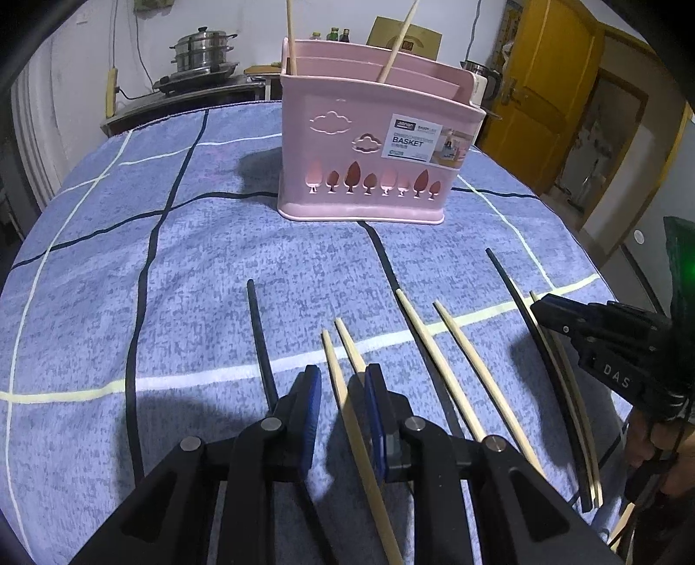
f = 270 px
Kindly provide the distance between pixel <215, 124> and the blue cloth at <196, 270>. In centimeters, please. It's about 32.0 centimeters.
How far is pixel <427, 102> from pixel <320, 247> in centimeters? Estimated: 12.4 centimeters.
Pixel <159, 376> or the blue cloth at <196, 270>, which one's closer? That's pixel <159, 376>.
